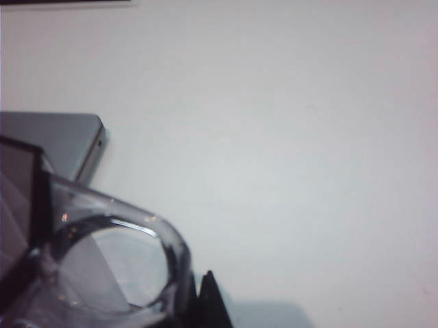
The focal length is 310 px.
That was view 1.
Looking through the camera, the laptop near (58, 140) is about 8.8 inches away.
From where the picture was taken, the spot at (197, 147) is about 9.5 inches away.
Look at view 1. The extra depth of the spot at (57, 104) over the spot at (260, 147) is 1.8 inches.
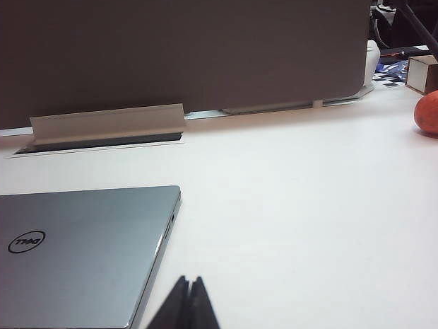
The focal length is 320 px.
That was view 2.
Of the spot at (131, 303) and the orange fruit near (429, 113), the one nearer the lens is the spot at (131, 303).
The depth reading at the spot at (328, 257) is 13.0 inches.
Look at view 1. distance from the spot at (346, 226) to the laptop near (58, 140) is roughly 8.0 inches
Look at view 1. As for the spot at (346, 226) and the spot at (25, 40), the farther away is the spot at (25, 40).
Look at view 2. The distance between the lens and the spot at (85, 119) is 30.0 inches.
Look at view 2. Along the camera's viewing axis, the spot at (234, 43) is 27.5 inches out.
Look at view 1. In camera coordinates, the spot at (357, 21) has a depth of 13.2 inches.
